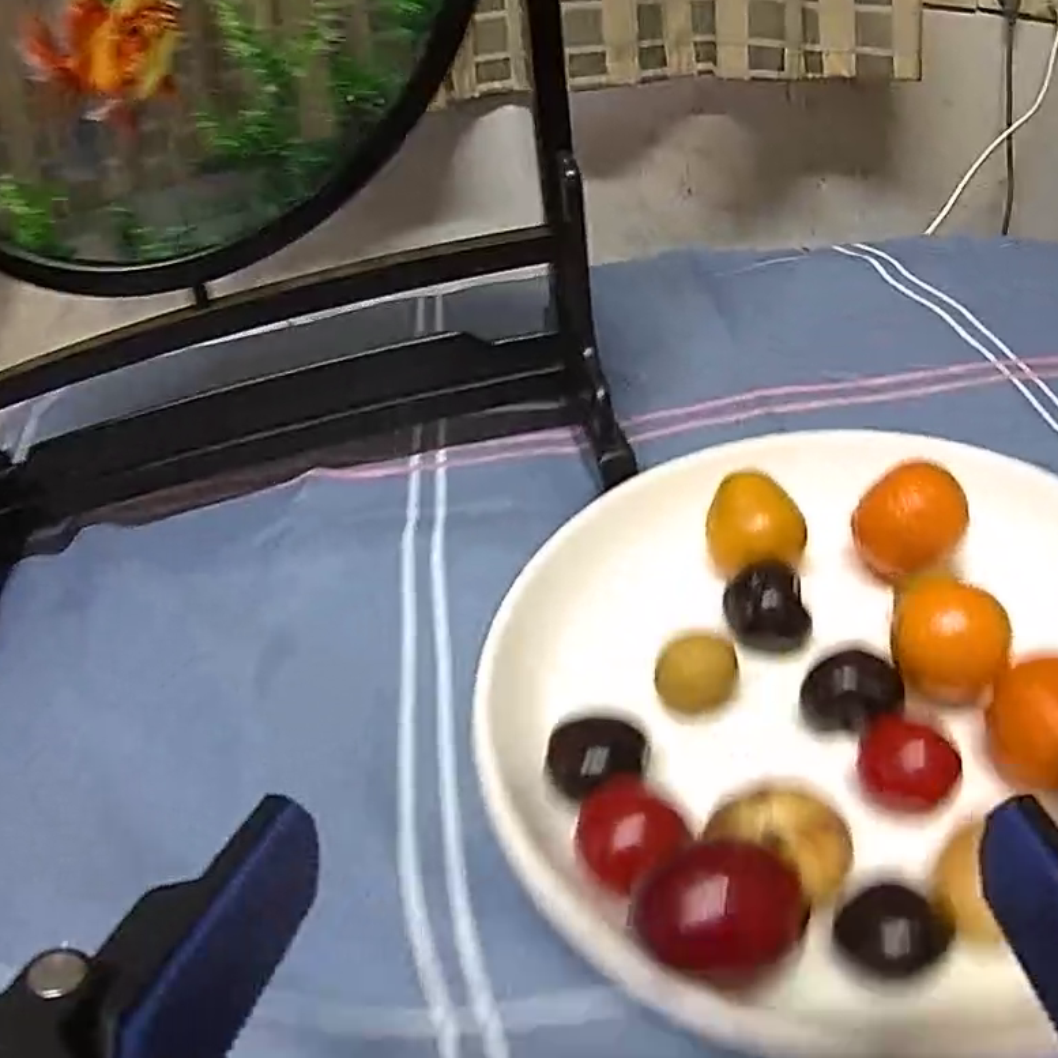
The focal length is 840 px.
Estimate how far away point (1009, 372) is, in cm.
41.0
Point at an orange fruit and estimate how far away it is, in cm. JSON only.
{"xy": [914, 514], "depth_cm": 28.6}
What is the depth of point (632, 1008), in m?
0.194
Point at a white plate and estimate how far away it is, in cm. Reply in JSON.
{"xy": [618, 580], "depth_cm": 30.1}
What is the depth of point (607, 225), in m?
0.993
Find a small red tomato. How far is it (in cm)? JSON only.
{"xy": [906, 765], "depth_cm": 22.0}
